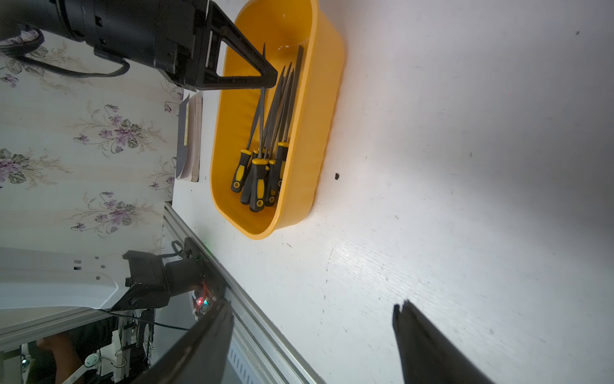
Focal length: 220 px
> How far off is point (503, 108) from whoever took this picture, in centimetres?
approximately 14.9 cm
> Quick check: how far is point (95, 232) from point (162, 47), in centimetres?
approximately 63.5 cm
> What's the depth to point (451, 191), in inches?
approximately 6.6 in
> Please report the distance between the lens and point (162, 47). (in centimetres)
approximately 15.6 cm
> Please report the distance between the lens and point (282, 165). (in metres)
approximately 0.280 m
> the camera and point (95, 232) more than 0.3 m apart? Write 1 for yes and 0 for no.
1
